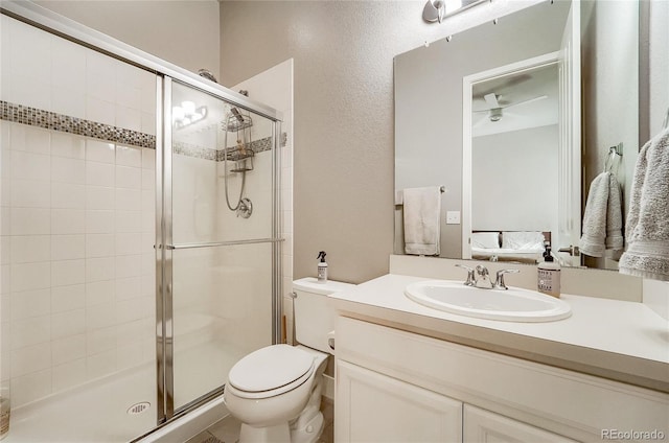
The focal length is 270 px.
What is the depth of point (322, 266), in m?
1.594
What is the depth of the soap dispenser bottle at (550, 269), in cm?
96.5
